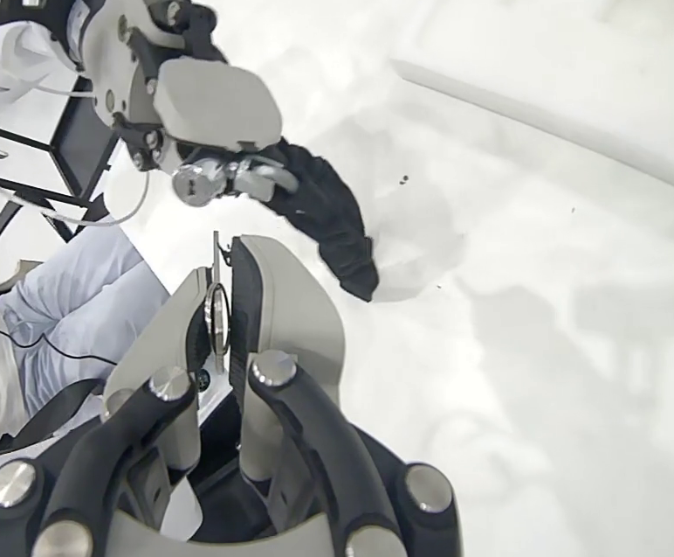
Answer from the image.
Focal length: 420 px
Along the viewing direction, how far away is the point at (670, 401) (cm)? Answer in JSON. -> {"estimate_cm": 32.0}
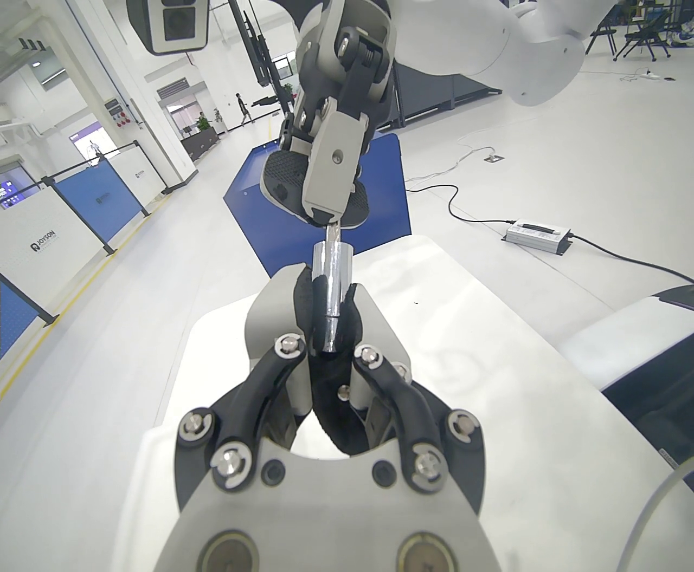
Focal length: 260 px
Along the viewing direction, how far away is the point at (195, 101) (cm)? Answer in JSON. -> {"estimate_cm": 584.0}
